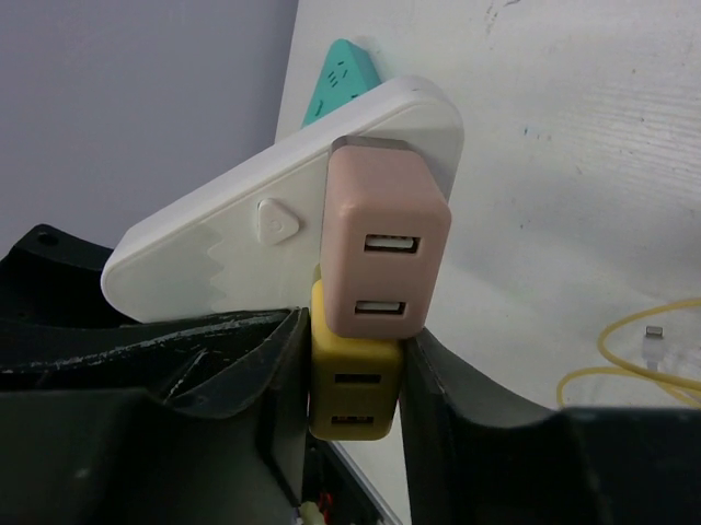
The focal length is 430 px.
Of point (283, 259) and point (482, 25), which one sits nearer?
point (283, 259)

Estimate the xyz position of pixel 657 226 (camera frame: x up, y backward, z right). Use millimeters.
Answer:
(23, -227, 159)

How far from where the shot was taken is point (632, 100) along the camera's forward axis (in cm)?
23.5

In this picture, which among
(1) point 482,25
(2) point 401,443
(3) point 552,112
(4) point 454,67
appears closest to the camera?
(3) point 552,112

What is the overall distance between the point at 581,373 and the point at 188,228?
0.24 metres

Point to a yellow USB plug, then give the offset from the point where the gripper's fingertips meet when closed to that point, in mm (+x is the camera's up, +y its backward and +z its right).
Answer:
(353, 377), offset (-12, 30, 0)

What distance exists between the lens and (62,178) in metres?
0.48

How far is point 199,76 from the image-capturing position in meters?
0.52

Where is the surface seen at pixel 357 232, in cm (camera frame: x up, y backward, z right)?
(0.8, -9.3, 0.0)

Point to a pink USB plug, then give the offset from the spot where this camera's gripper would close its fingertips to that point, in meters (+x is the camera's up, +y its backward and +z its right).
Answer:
[383, 257], offset (0.021, 0.053, 0.007)

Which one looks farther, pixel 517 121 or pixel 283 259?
pixel 517 121

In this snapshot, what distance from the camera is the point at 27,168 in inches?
18.04

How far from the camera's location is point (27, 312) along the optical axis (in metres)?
0.17

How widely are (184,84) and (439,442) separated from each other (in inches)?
21.68

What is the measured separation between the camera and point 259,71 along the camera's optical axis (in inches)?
21.86

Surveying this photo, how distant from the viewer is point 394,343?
0.381 feet

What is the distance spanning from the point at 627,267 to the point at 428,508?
0.680ft

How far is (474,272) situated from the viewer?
0.32 meters

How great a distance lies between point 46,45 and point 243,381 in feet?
1.68
